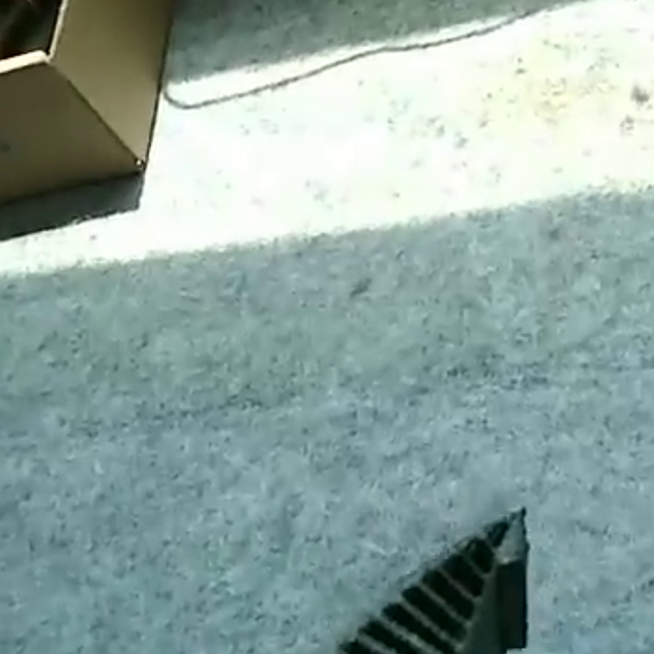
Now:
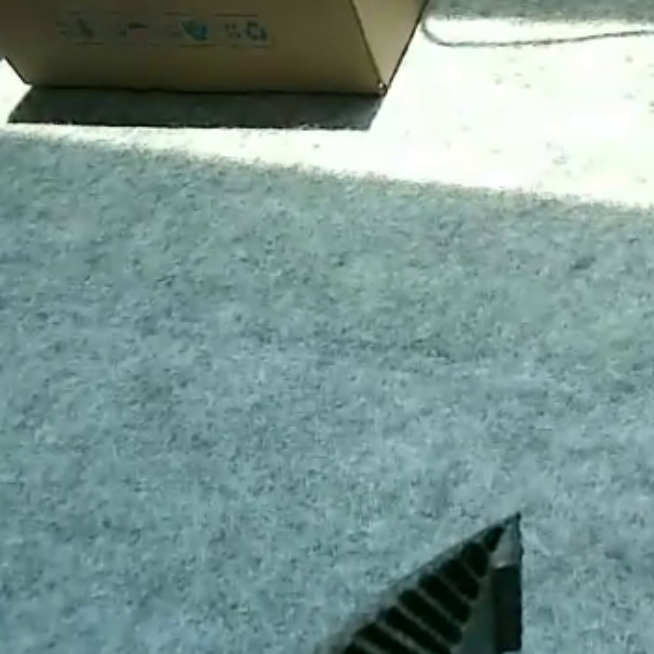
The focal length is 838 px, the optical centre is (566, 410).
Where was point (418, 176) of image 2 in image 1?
[195, 242]
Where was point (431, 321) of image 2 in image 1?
[239, 376]
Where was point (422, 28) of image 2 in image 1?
[164, 97]
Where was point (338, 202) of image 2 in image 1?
[127, 286]
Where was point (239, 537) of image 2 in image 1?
[116, 619]
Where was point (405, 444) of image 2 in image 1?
[242, 493]
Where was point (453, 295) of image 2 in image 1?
[253, 346]
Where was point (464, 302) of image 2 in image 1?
[265, 350]
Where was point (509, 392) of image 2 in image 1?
[322, 421]
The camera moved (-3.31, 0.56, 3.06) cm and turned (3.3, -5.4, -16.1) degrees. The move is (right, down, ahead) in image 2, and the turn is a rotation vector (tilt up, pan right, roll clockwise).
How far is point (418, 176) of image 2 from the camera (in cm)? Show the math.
In image 1: (195, 242)
Lens distortion: small
Without the rotation = (195, 242) rotated by (-3.3, 5.4, 16.1) degrees = (340, 215)
Parallax in x = 340 - 418 = -78 px
Pixels from centre = 340 - 566 = -226 px
Depth = (focal length × move right - pixels from centre × move ahead) / parallax = (838 × (-3.31) - (-226) × 3.06) / (-78) = (-2773.78 - (-691.56)) / (-78) = -2082.22 / (-78) = 26.7 cm
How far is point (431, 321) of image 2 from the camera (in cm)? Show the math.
In image 1: (239, 376)
Lens distortion: small
Without the rotation = (239, 376) rotated by (-3.3, 5.4, 16.1) degrees = (342, 348)
Parallax in x = 342 - 431 = -89 px
Pixels from centre = 342 - 566 = -224 px
Depth = (focal length × move right - pixels from centre × move ahead) / parallax = (838 × (-3.31) - (-224) × 3.06) / (-89) = (-2773.78 - (-685.44)) / (-89) = -2088.34 / (-89) = 23.5 cm
